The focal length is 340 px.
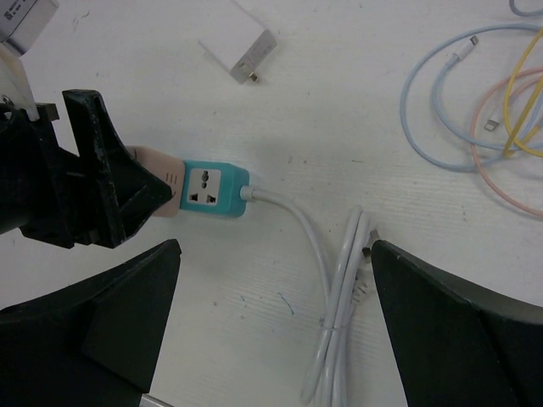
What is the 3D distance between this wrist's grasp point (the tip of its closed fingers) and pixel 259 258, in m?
0.174

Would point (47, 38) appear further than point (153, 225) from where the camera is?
Yes

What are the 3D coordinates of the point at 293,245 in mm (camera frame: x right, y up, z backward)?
(14, -34, -310)

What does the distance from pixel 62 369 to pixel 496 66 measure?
330 millimetres

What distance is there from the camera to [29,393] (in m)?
0.064

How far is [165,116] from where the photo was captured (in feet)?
1.229

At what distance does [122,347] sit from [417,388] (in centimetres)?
8.9

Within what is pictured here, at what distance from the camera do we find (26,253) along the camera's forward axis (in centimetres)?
43.5

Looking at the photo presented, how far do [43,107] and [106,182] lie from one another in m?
0.051

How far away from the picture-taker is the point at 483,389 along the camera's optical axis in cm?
7.1

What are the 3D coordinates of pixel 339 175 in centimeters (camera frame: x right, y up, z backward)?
(5.5, 3.0, -30.1)

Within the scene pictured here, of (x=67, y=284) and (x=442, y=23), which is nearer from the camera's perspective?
(x=442, y=23)

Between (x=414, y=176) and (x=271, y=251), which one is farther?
(x=271, y=251)

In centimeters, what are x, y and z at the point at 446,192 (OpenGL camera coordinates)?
(13.7, 1.4, -26.9)

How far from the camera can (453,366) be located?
0.080m

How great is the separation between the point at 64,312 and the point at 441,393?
0.308 ft

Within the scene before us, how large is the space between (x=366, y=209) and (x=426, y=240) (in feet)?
0.179

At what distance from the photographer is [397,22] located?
0.968 ft

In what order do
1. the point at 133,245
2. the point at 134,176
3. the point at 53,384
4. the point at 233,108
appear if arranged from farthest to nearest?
1. the point at 133,245
2. the point at 233,108
3. the point at 134,176
4. the point at 53,384

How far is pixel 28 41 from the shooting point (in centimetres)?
17.8

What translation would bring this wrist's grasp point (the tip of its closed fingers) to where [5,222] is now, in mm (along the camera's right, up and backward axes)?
(-147, 10, -30)

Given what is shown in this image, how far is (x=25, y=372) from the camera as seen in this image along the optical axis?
0.061 meters

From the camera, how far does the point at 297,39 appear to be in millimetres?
327

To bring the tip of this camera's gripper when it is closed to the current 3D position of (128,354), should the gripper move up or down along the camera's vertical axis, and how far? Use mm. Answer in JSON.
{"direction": "down", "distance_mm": 26}

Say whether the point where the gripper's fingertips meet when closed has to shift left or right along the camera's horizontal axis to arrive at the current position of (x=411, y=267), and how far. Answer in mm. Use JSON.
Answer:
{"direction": "right", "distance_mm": 44}

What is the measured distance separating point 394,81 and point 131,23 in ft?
1.068

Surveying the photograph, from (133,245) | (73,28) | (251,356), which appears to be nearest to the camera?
(251,356)
